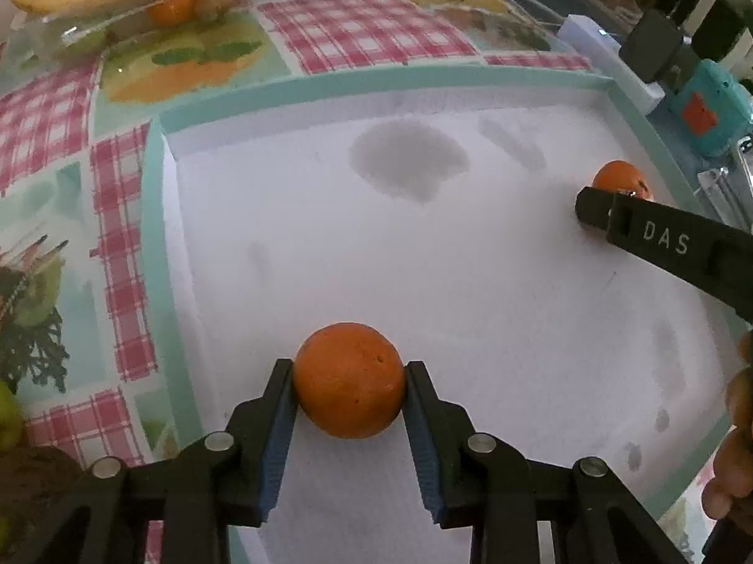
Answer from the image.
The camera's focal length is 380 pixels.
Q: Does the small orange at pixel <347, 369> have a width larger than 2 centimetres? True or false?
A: True
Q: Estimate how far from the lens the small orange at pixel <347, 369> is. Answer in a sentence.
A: The depth is 10.2 centimetres.
